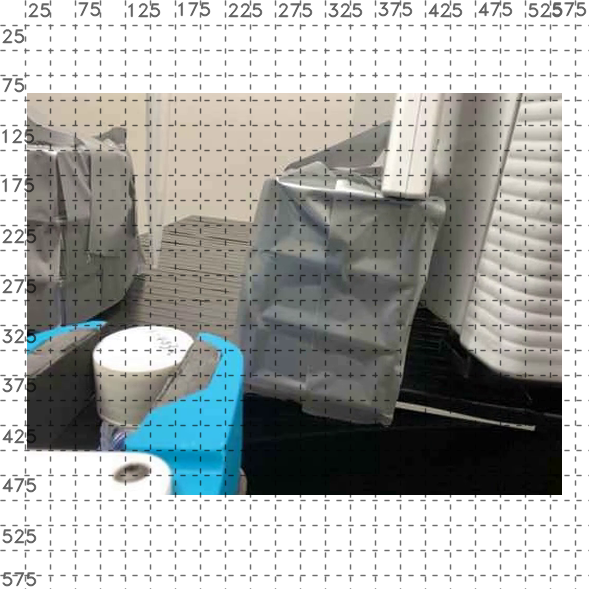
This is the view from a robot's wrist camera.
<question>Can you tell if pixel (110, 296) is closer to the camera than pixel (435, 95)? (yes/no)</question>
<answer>No</answer>
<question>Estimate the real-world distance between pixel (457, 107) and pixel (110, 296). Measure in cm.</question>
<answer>About 25.7 centimeters, straight-line.</answer>
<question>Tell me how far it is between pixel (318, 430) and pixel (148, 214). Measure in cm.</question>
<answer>approx 32.1 centimeters</answer>
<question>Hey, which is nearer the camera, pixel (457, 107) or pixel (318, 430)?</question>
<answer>pixel (457, 107)</answer>
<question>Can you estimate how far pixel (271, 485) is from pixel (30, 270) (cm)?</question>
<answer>It comes to 26.7 centimeters.</answer>
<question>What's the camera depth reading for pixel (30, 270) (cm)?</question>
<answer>That's 26.9 centimeters.</answer>
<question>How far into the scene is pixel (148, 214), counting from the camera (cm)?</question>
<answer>That's 22.5 centimeters.</answer>
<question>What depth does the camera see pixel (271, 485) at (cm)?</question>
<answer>Depth: 40.5 centimeters.</answer>
